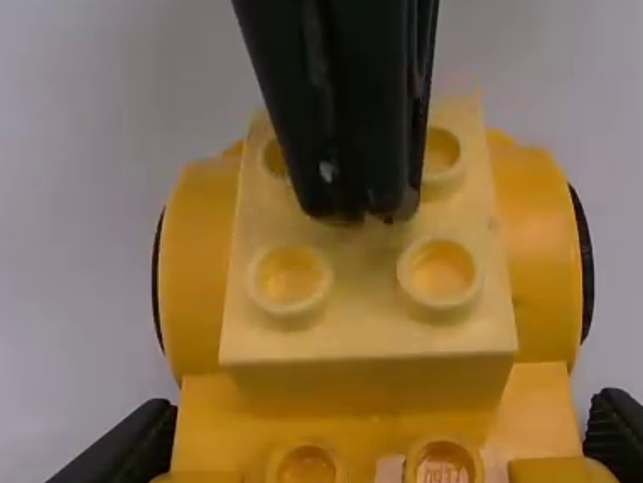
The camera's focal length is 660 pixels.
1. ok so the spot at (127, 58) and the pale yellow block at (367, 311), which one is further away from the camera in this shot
The spot at (127, 58)
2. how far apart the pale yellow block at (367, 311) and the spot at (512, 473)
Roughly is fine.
About 0.03 m
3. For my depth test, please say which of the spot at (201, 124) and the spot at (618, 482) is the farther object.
The spot at (201, 124)
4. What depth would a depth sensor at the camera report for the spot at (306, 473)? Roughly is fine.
About 0.08 m
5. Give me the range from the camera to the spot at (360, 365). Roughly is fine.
About 0.07 m
